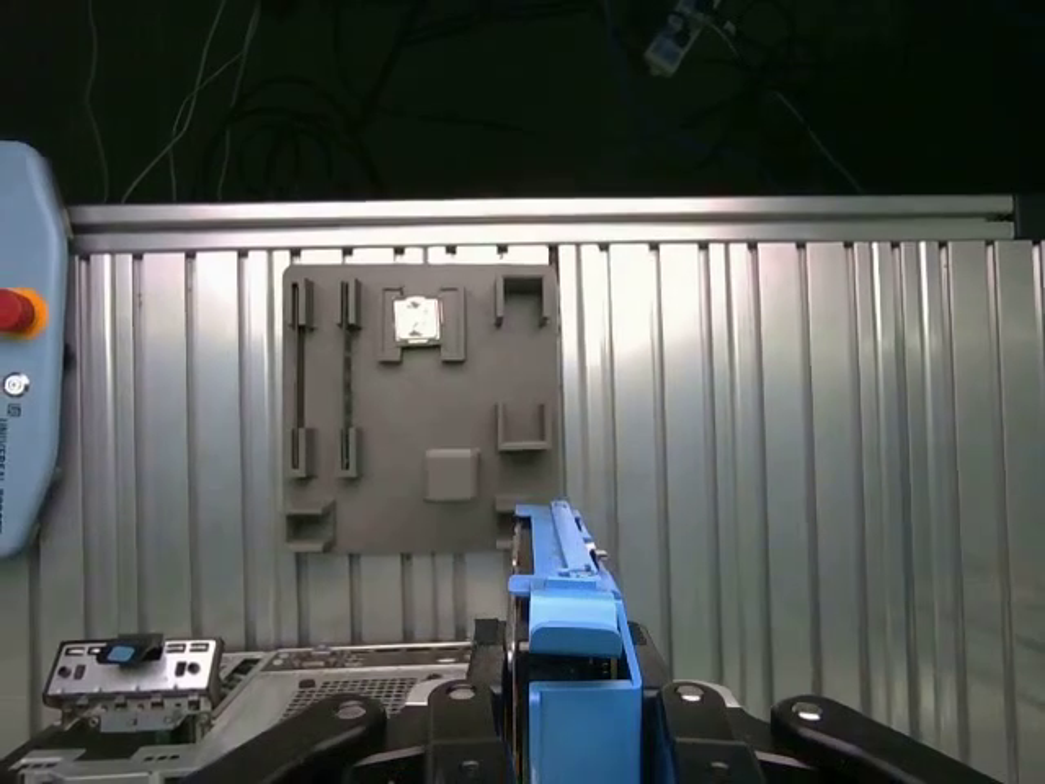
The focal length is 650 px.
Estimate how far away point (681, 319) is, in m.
0.508
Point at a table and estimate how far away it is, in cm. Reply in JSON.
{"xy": [784, 425], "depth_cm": 51.0}
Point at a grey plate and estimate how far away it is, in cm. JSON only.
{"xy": [426, 410], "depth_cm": 48.7}
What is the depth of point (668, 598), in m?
0.502
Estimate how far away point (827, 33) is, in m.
1.363
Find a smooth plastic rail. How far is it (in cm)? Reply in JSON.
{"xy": [572, 628], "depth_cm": 12.7}
